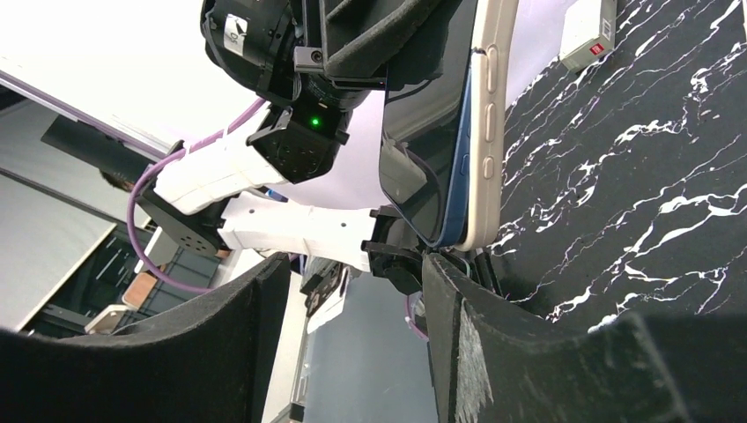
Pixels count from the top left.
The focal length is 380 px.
Q: Measure how far the beige case at 491,34 is from the gripper's fingertips.
A: It's 3.6 inches.
Q: Say the depth of the blue phone at 424,159.
A: Its depth is about 5.4 inches.
Q: I need to center on the blue phone at 424,159. Shift left or right?
A: Right, I think.
